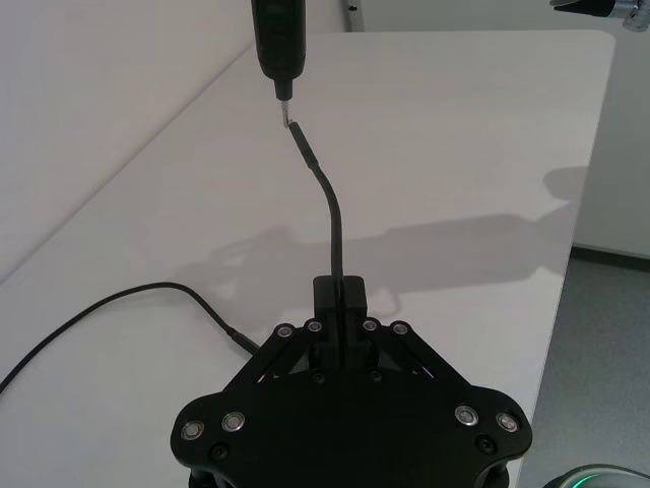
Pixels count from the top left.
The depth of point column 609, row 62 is 46.5 cm.
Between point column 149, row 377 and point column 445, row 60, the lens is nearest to point column 149, row 377.
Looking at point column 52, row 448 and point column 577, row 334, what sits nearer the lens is point column 52, row 448.
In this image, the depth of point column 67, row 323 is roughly 34.9 cm.
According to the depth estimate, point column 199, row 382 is 28.6 cm from the camera.
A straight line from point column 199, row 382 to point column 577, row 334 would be 126.6 cm long.
